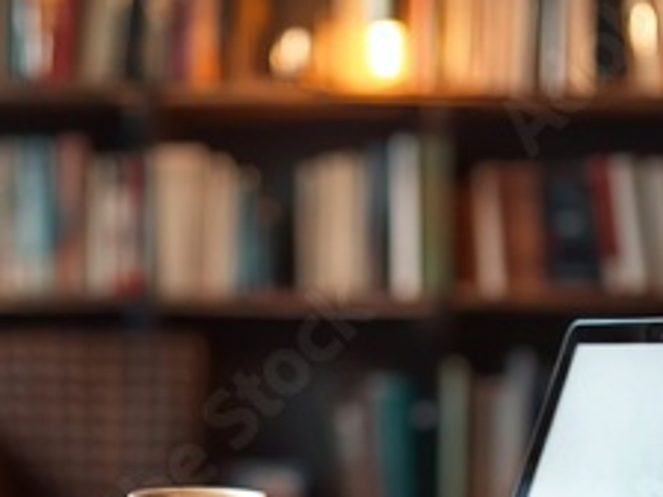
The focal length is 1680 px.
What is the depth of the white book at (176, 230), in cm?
315.2
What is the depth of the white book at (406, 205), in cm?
317.0
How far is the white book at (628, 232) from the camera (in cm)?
318.8
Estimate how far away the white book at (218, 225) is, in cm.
317.4
